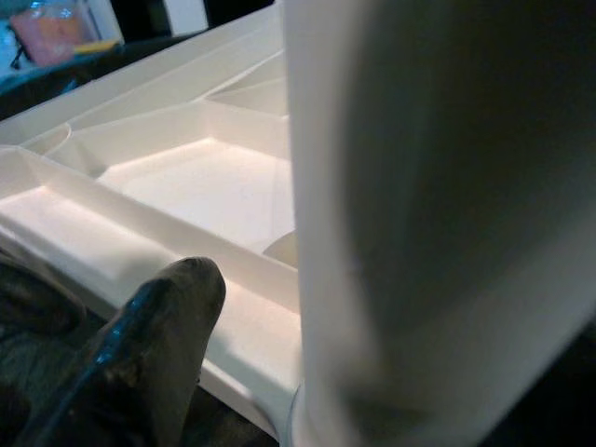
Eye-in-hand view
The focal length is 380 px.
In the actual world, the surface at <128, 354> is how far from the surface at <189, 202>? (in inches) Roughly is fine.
6 in
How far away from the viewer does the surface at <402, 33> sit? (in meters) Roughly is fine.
0.07 m
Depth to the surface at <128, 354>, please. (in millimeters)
61 mm
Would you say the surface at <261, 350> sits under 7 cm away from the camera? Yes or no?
No
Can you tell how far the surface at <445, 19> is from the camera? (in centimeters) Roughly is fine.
6 cm
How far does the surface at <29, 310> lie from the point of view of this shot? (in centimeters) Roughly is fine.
13 cm
